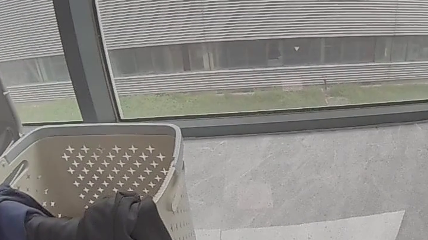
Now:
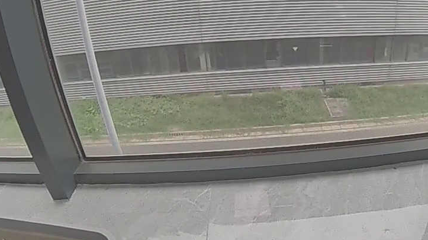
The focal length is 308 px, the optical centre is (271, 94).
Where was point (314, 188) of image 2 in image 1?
[309, 141]
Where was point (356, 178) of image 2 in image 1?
[343, 134]
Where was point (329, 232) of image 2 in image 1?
[320, 169]
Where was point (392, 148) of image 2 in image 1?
[374, 112]
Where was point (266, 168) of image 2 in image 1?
[270, 125]
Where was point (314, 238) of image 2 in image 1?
[308, 173]
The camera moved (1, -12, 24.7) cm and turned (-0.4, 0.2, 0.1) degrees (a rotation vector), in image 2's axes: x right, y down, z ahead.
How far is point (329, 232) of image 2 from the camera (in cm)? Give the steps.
Match in image 1: (320, 169)
Lens distortion: too large to triangulate
Depth by eye ≈ 76.5 cm
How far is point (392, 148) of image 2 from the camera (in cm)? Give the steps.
Match in image 1: (374, 112)
Lens distortion: too large to triangulate
Depth by eye ≈ 101.9 cm
